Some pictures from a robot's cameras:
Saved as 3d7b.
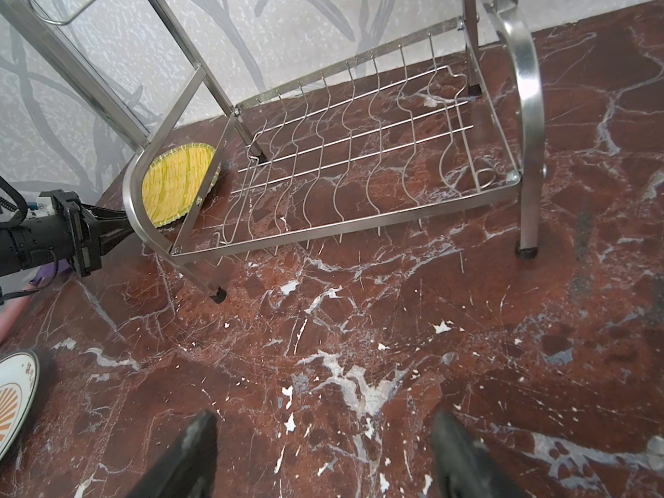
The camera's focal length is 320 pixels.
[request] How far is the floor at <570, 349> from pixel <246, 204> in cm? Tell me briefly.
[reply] Estimated: 38.9cm.
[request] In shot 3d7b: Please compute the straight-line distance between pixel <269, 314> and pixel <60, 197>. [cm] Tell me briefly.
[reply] Straight line: 32.9cm.
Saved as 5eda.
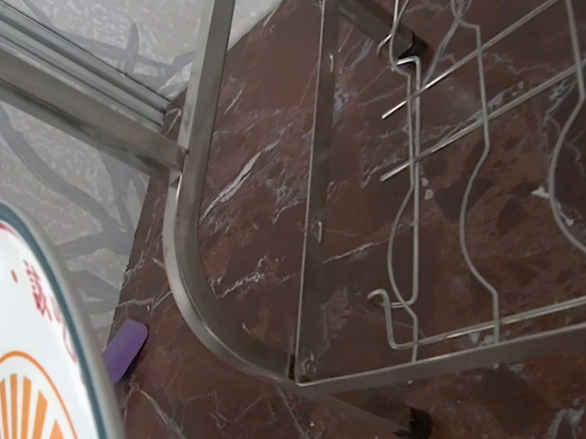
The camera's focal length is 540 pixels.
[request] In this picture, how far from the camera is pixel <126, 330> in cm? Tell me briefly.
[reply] 59.0cm from the camera.
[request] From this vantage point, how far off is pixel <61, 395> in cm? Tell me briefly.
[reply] 11.7cm, roughly.
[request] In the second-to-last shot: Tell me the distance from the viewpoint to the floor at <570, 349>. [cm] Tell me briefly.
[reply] Depth: 22.7cm.
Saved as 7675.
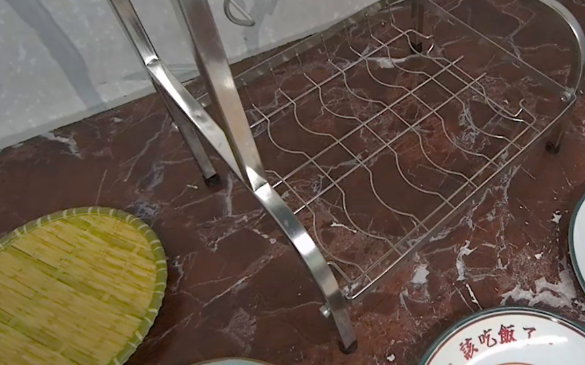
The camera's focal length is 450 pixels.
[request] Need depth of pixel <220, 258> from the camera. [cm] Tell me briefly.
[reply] Maybe 47.0cm.
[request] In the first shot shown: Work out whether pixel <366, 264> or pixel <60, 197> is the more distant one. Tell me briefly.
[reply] Pixel <60, 197> is the more distant one.
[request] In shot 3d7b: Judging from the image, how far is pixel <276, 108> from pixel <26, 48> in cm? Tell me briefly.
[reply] 53.1cm
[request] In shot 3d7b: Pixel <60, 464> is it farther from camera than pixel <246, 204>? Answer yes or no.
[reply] no
